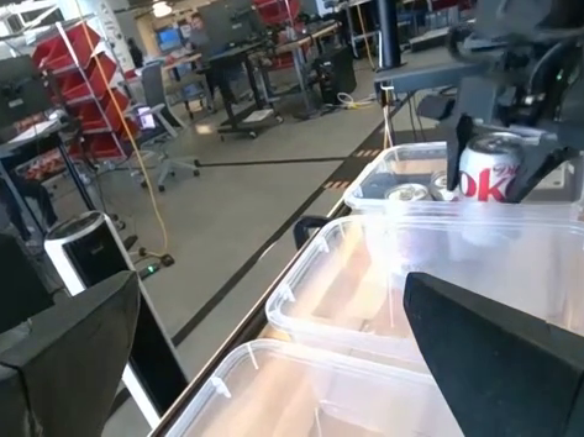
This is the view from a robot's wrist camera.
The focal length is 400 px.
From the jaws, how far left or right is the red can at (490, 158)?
Right by 246 millimetres.
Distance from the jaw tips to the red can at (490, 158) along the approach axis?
305 millimetres.
